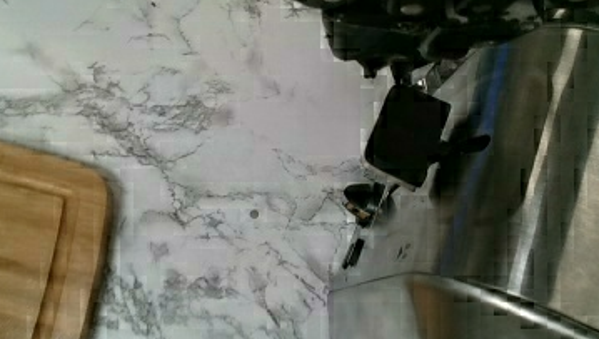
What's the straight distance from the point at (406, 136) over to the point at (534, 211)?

5.3 centimeters

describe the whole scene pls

The view shows a white surface with grey marble veining, with part of a round-cornered wooden board at the left edge. Dark mechanical-looking parts come in from the top, with a flat black piece below them. The right side is filled by a reflective silver metal object, and the image is somewhat blurry.

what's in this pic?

A marble-patterned surface with a wooden board on the left, black hardware at the top, and a shiny metallic object on the right.

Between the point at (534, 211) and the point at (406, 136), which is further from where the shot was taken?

the point at (406, 136)

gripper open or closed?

Can't tell from this view, the jaws aren't clearly visible.

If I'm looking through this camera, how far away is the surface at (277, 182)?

35.5 centimeters

